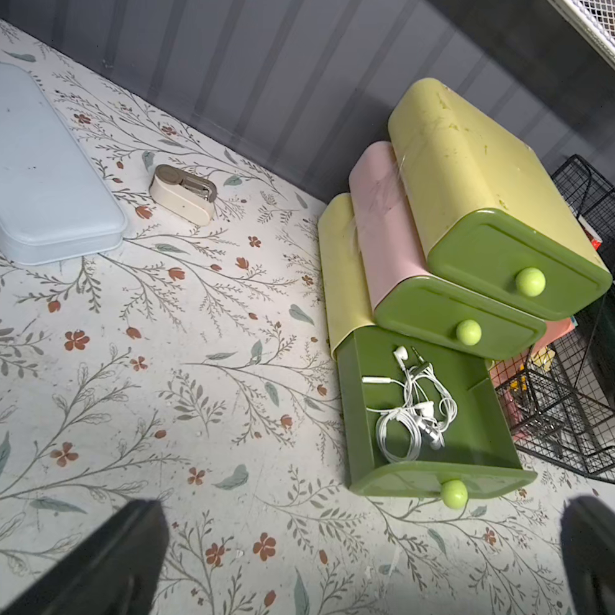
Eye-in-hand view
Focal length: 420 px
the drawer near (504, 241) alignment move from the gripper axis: right: 11.7 cm; down: 3.7 cm
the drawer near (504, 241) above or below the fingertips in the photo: above
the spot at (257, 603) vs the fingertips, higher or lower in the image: lower
